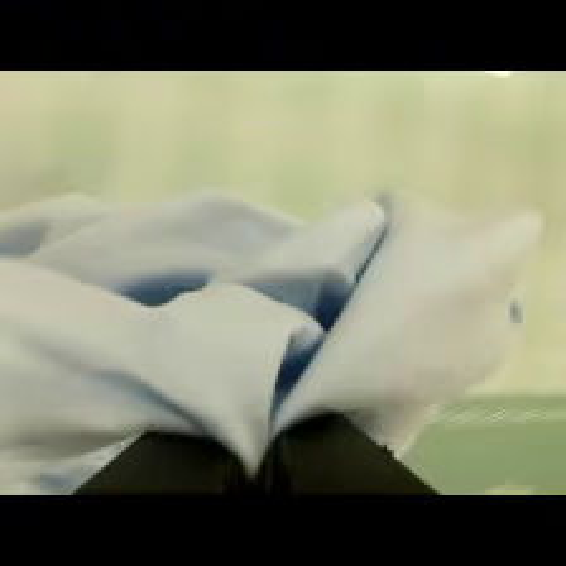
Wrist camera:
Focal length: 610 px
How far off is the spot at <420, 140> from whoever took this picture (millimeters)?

Estimated at 458 millimeters.

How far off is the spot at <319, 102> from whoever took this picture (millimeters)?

Estimated at 423 millimeters.

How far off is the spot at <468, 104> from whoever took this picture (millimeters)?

Estimated at 471 millimeters.

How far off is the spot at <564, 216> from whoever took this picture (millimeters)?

Estimated at 520 millimeters.

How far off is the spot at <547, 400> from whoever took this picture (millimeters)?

Estimated at 519 millimeters.

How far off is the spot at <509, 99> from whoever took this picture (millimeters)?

Estimated at 486 millimeters.

